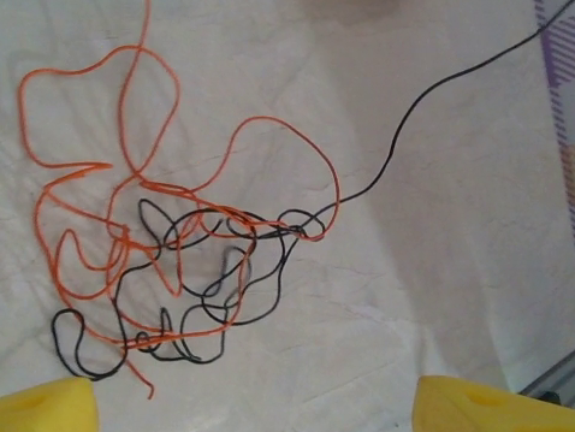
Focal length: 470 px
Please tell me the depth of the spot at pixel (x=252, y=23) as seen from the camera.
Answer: It's 322 millimetres away.
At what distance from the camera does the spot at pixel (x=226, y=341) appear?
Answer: The depth is 280 millimetres.
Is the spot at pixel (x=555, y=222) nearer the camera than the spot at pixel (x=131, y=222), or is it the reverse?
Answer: The spot at pixel (x=131, y=222).
